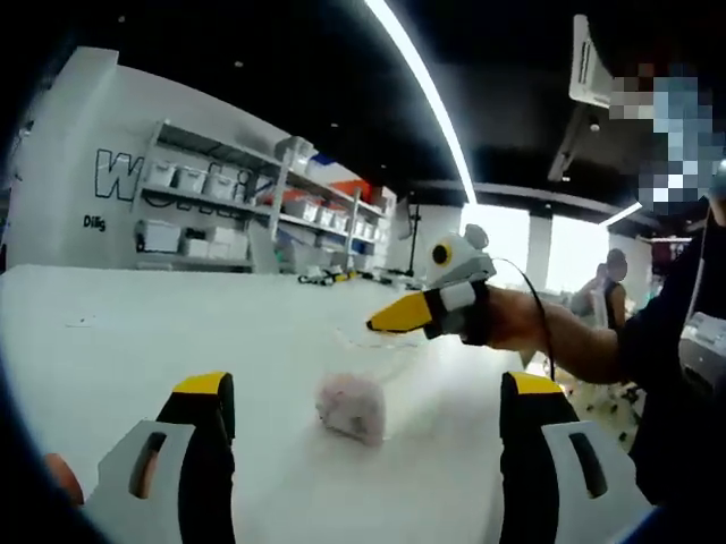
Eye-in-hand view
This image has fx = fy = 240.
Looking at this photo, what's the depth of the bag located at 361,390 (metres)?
0.185 metres
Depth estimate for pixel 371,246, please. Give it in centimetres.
515.4 centimetres
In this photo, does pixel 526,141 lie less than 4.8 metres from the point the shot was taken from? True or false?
true
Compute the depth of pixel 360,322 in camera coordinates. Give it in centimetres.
63.8 centimetres
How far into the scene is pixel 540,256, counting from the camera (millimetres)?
4981 millimetres
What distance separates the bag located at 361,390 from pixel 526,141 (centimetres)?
418.8 centimetres
